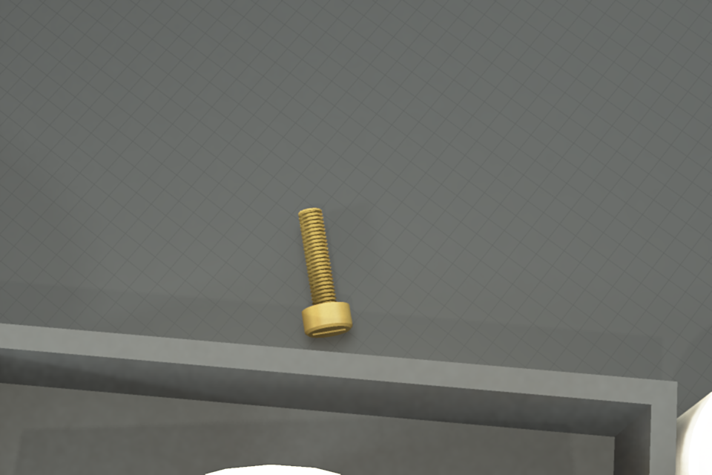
* **Distance (the bolt at (x=320, y=281), the spot at (x=260, y=444)):** 6.7 cm
* **the spot at (x=12, y=400) distance from the spot at (x=12, y=312):** 3.6 cm
* **distance camera to the bolt at (x=320, y=281):** 53.1 cm
* **the spot at (x=12, y=312) camera depth:** 54.3 cm
* **the spot at (x=103, y=10) z distance from camera:** 58.2 cm
